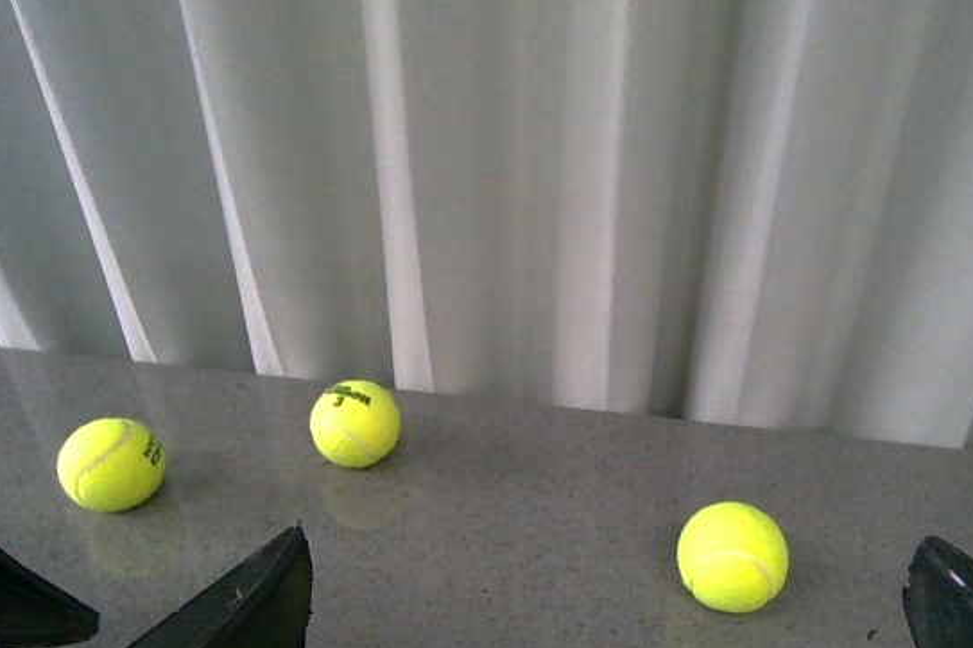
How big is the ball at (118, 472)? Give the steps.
Physical size ~ 6.8 cm
Edges: (76, 430), (146, 499)
Apparent size = sqrt((146 - 76)**2 + (499 - 430)**2) = 98 px
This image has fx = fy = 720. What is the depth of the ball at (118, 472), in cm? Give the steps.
Distance from the camera = focal length * physical size / apparent size = 720 * 6.8 / 98 = 50.0 cm
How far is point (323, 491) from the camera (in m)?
0.554
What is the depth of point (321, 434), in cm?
54.5
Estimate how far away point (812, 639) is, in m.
0.438
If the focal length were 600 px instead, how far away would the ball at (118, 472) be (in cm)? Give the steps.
Distance from the camera = focal length * physical size / apparent size = 600 * 6.8 / 98 = 41.6 cm
